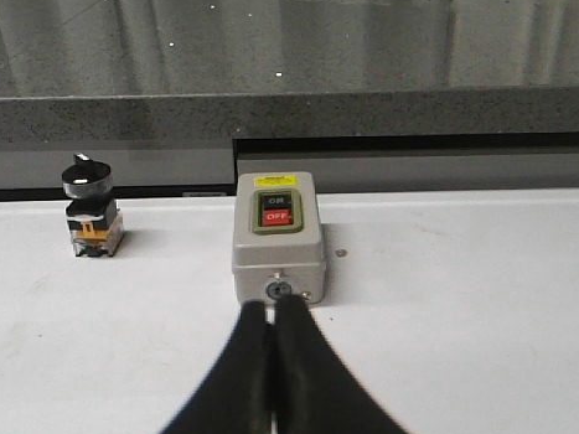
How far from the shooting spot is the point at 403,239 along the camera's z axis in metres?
0.479

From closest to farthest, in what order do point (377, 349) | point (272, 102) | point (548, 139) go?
point (377, 349) → point (272, 102) → point (548, 139)

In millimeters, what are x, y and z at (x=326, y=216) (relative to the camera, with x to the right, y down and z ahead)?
(31, -1, 510)

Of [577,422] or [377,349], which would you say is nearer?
[577,422]

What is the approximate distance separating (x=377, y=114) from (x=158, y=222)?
0.661 feet

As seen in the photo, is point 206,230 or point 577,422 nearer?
point 577,422

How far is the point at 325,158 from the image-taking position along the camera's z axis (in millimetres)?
534

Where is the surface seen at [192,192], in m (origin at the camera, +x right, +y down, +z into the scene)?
(-0.087, -0.022, 0.547)

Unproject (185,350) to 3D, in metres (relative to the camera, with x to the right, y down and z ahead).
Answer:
(-0.064, 0.081, 0.377)

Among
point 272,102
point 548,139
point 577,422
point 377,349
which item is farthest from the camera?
point 548,139

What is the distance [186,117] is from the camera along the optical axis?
0.496 metres

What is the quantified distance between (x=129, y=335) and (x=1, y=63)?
0.339m

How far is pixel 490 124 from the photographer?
502 mm

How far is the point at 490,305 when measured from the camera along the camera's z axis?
410mm

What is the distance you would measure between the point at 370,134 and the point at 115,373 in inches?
10.70

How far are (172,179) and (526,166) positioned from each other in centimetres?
30.9

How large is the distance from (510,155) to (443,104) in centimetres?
8.6

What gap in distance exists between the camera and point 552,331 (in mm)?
388

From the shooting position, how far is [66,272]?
0.446 m

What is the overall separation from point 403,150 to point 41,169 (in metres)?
0.316

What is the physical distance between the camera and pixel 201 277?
439 mm

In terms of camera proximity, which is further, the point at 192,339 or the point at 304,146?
the point at 304,146

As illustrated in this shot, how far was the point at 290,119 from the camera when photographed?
1.634ft
